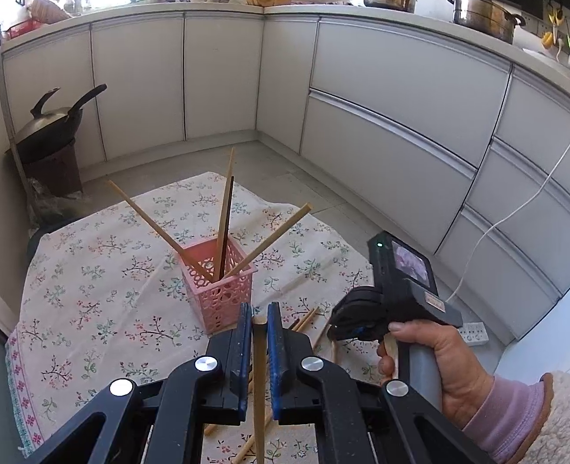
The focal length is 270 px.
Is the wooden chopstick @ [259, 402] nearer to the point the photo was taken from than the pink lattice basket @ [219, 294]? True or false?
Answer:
True.
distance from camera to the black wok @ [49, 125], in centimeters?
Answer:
55.3 cm or so.
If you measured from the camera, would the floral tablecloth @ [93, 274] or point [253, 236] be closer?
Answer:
Going with the floral tablecloth @ [93, 274].
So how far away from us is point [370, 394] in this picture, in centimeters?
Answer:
I'd estimate 7.0 cm.
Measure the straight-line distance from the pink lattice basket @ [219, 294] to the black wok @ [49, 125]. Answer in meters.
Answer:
Somewhere around 0.798 m.
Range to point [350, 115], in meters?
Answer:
Estimated at 0.910 m.
